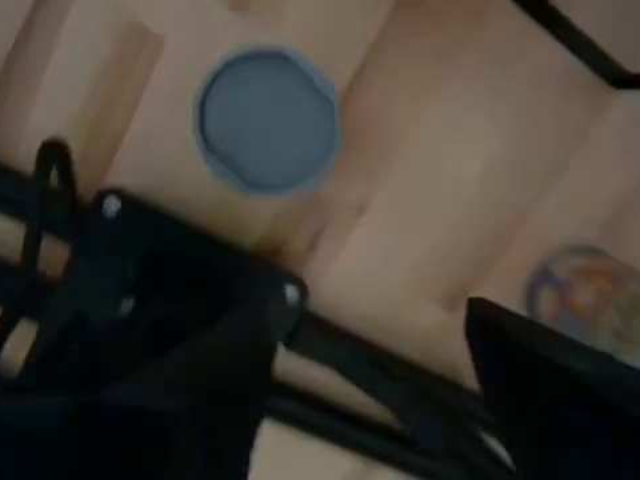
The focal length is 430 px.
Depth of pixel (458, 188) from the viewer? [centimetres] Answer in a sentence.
From the viewpoint of this photo, pixel (458, 188) is 25.7 cm away.
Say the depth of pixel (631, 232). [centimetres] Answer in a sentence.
The camera sees pixel (631, 232) at a depth of 27.2 cm.
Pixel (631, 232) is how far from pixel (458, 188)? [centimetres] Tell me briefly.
Straight-line distance, pixel (458, 188) to pixel (631, 232): 12.4 cm.
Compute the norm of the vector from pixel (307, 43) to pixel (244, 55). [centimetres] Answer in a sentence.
Going straight from pixel (307, 43) to pixel (244, 55) covers 6.0 cm.
